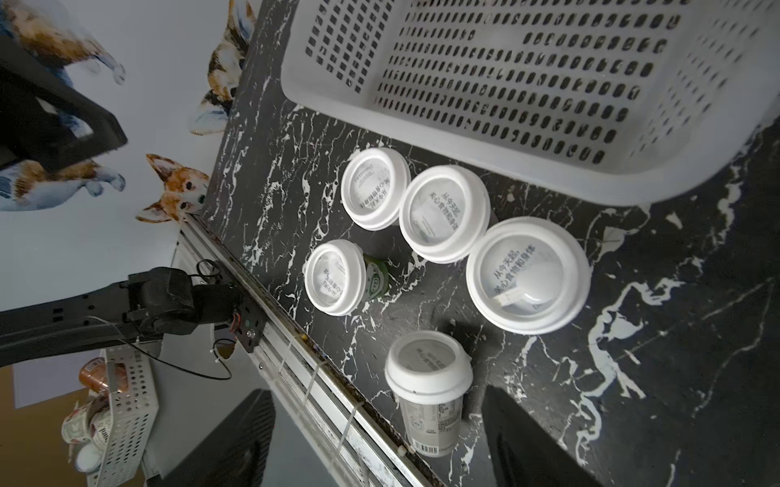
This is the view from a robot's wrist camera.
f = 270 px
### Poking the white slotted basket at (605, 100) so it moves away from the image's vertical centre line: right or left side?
left

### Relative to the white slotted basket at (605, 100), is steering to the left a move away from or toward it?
away from

